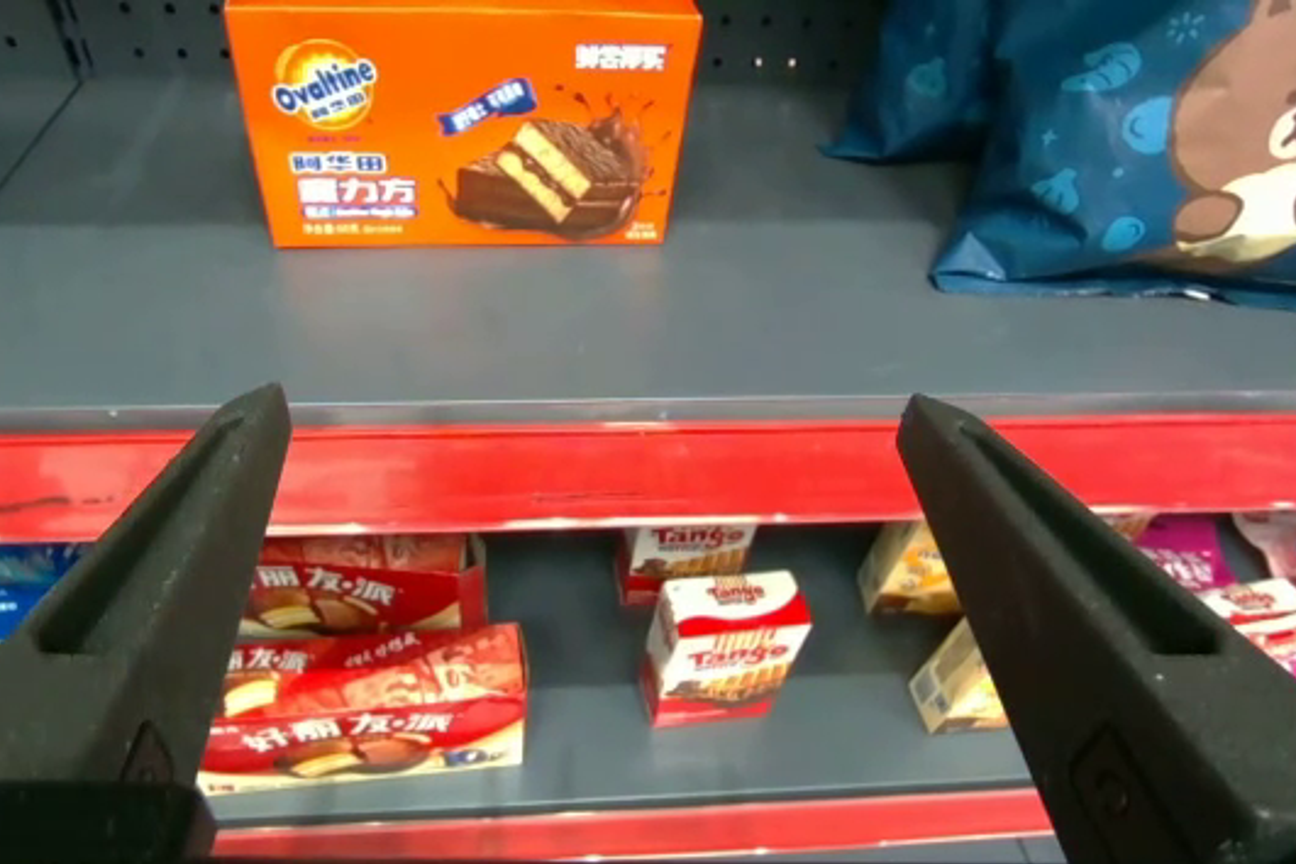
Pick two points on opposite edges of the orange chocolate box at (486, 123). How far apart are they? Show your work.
Physical span ≈ 16.4 cm
Edge pixels: (247, 123), (684, 123)
Span in pixels = 684 − 247 = 437 px
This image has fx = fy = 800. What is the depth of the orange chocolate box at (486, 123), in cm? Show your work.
Depth = focal length × physical span / span in pixels = 800 × 16.4 / 437 = 30.0 cm
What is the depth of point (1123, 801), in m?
0.08
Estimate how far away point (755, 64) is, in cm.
46.9
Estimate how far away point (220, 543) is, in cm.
9.7
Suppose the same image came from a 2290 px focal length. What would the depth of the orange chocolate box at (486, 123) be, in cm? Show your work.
Depth = focal length × physical span / span in pixels = 2290 × 16.4 / 437 = 85.9 cm
